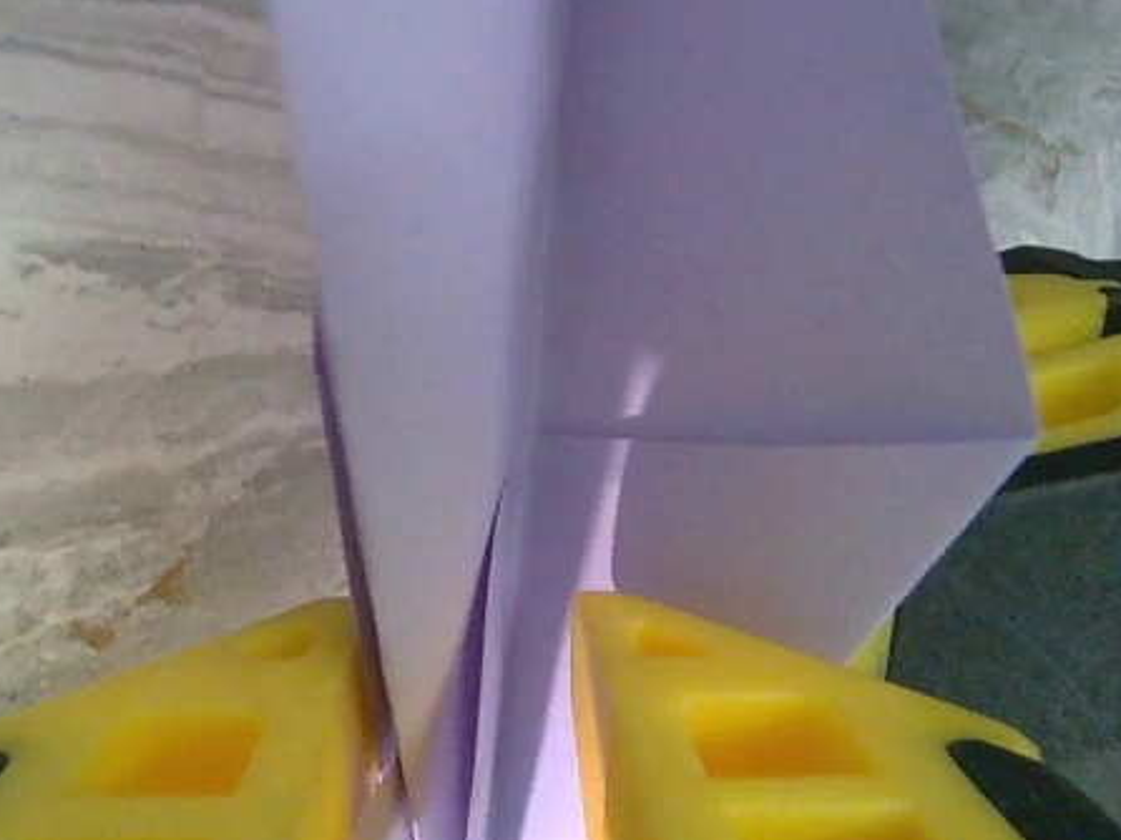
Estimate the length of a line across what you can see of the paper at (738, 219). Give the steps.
Actual size ≈ 6.1 cm
Edges: (322, 284), (970, 183)
Apparent size = √((970 − 322)² + (284 − 183)²) = 656 px
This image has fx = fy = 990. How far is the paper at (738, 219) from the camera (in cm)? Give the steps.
Distance = focal length × actual size / apparent size = 990 × 6.1 / 656 = 9.2 cm
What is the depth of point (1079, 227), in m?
0.203
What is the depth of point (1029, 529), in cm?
7.8
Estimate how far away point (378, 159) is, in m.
0.094
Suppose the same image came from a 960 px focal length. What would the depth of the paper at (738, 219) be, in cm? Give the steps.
Distance = focal length × actual size / apparent size = 960 × 6.1 / 656 = 8.9 cm
